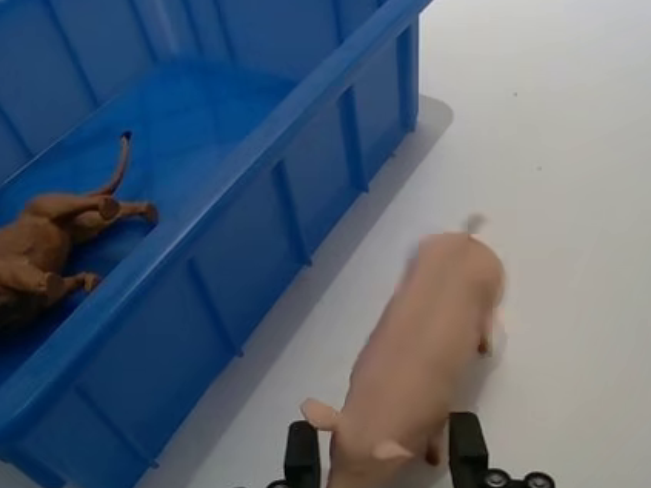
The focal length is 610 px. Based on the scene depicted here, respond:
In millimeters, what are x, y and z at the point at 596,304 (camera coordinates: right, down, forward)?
(102, 22, 220)

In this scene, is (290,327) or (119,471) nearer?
(119,471)

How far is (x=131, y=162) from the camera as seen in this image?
0.30 meters

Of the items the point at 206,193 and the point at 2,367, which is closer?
the point at 206,193

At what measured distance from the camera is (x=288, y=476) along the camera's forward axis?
150 millimetres

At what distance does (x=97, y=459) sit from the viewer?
0.17m

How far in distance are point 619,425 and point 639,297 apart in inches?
2.19

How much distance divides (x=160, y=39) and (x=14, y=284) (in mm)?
193

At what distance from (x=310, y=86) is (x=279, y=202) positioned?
0.132 feet

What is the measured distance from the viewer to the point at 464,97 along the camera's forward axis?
12.43 inches

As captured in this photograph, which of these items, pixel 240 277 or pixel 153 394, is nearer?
pixel 153 394

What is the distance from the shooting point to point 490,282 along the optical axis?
0.600ft

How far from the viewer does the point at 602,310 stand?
0.22m

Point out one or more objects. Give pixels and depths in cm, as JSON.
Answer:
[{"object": "box", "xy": [262, 284], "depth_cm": 22.3}, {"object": "pink pig", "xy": [423, 330], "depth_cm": 16.7}]

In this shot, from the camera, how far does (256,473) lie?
0.19m

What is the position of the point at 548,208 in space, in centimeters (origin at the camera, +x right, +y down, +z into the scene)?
(9.6, -1.5, 25.6)

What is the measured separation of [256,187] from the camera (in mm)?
193

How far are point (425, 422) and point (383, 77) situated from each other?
0.15 metres
